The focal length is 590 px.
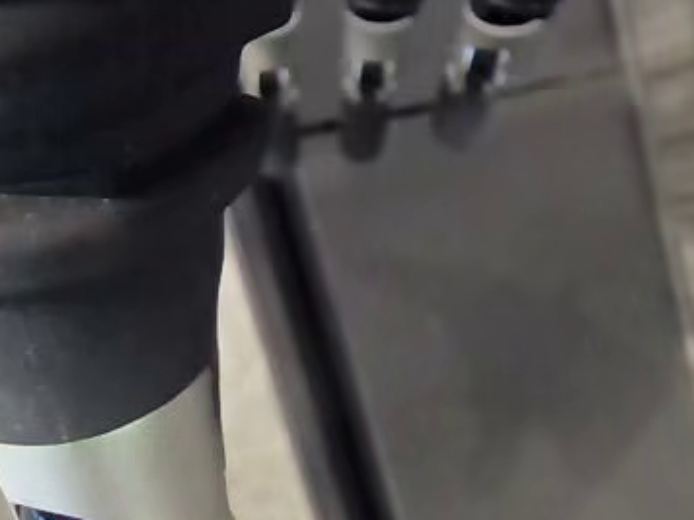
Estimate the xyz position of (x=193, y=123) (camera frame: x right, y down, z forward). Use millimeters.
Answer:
(-16, -15, 61)

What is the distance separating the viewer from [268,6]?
0.209 feet

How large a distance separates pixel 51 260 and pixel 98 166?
1.0 cm

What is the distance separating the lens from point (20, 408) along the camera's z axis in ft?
0.216

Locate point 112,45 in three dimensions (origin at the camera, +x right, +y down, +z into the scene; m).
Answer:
(-0.020, -0.018, 0.048)

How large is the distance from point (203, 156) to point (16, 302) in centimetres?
2.4

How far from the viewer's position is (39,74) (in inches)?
1.77

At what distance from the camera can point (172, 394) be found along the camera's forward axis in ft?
0.245

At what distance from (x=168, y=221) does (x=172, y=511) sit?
45mm

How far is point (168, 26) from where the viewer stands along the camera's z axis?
5.1 centimetres

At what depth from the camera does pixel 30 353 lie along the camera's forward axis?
0.062m

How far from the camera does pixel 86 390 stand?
0.219ft

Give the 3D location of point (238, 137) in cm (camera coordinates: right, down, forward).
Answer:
(-1.3, -1.4, 6.7)

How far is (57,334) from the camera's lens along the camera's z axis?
0.203 feet

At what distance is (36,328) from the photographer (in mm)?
61

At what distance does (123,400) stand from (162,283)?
0.016 m
